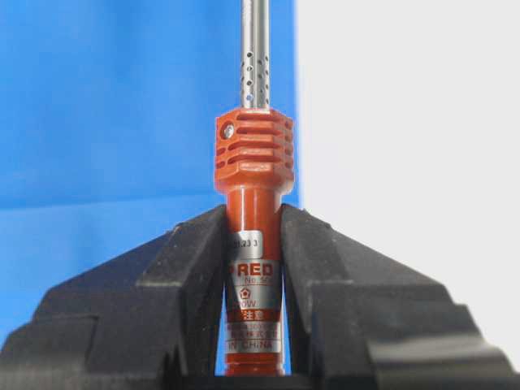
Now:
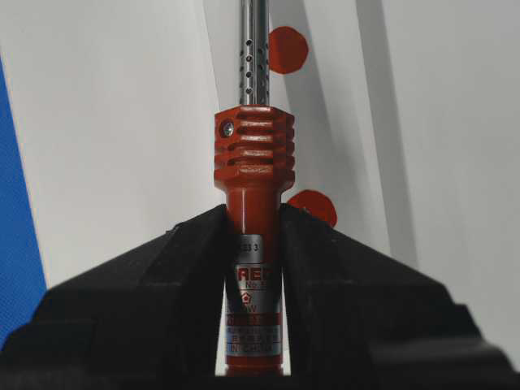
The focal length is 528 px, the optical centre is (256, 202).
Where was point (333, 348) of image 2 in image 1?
on the gripper
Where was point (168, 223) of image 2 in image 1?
[421, 72]
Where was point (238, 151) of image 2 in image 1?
moved
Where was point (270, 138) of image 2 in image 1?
moved
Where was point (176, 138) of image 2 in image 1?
[435, 0]
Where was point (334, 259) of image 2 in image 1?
on the gripper
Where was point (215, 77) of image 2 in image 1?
out of view
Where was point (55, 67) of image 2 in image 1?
out of view
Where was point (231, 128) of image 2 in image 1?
moved
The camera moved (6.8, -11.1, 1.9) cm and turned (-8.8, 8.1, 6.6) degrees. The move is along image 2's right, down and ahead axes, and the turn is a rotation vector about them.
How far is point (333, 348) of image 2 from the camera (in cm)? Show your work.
Match in image 1: it moves with the camera, so can't triangulate
Depth by eye ≈ 7.4 cm
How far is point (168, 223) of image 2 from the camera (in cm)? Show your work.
Match in image 1: (421, 72)
Lens distortion: small
Without the rotation = (421, 72) rotated by (8.8, -8.1, -6.6) degrees = (328, -27)
Shift in y = -27 - 223 = -250 px
Pixels from centre = -27 - 202 = -229 px
Depth = (focal length · move down - pixels from centre · move ahead) / shift = (528 · (-11.1) - (-229) · 1.9) / (-250) = (-5860.8 - (-435.1)) / (-250) = -5425.7 / (-250) = 21.7 cm
